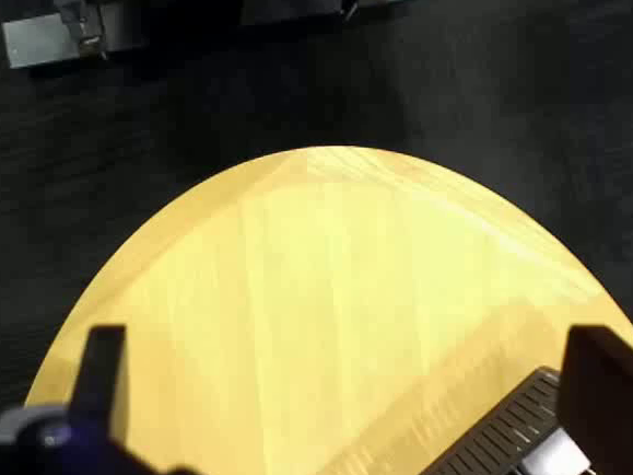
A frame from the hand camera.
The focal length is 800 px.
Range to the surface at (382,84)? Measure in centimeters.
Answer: 132.2
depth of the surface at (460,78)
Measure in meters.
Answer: 1.348
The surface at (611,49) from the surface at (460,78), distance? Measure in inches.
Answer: 9.8
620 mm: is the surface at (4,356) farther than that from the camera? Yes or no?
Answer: Yes.
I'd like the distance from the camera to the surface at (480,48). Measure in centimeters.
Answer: 135.5
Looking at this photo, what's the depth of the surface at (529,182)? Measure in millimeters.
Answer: 1366
